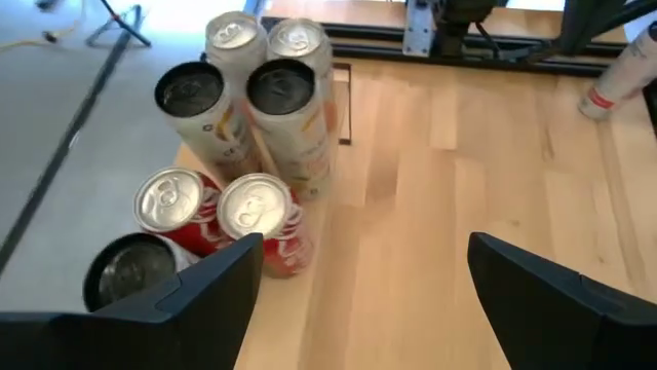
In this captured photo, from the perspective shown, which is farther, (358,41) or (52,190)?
(52,190)

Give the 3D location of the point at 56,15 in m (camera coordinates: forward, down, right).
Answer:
(2.078, -1.089, -1.733)

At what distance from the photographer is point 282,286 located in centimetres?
33.6

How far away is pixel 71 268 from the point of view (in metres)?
1.37

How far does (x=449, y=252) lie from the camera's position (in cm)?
48.8

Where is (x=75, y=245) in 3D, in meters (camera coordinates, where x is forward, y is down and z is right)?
(1.416, 0.244, -1.103)

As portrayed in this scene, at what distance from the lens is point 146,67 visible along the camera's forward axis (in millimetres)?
1861

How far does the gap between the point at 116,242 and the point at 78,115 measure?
6.507 ft

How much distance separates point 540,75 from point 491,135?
177 millimetres

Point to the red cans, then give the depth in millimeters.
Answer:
(257, 222), 237 millimeters

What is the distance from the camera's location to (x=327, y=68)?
33.4cm

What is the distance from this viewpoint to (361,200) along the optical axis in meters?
0.53

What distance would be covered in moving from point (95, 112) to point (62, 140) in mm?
210

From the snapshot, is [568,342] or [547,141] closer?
[568,342]

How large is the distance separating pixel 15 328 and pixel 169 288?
0.107 ft

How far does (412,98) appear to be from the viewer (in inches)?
24.08

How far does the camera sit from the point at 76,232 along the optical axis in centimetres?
144.0

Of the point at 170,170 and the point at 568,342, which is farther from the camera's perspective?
the point at 170,170
